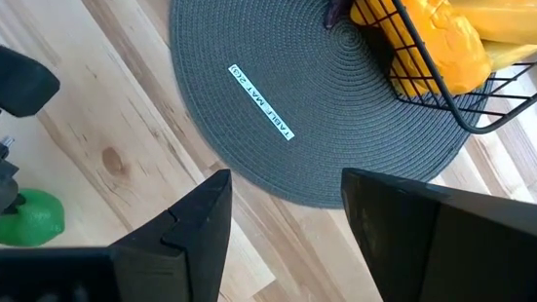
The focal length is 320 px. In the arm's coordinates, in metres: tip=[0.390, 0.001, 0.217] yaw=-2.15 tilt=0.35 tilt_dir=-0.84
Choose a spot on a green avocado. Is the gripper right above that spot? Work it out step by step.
Green avocado: at (29, 224)
Spot straight below the gripper: (248, 140)
Offset right in the picture ~ -0.191 m
Offset up in the picture ~ -0.070 m
Picture right, in the arm's axes = (cos(yaw), sin(yaw)) = (cos(-2.15), sin(-2.15)) = (-0.547, -0.837)
Picture up, in the arm's axes = (-sin(yaw), cos(yaw)) = (0.837, -0.547)
Move = offset right * picture right + offset up * picture up = -0.191 * (-0.547, -0.837) + (-0.070) * (0.837, -0.547) = (0.046, 0.198) m
Target = tip + move = (0.390, 0.001) + (0.046, 0.198) = (0.436, 0.199) m
Distance to move = sqrt(0.046**2 + 0.198**2) = 0.203 m
Lined up (within 0.02 m)? 0.203 >= 0.02, so no
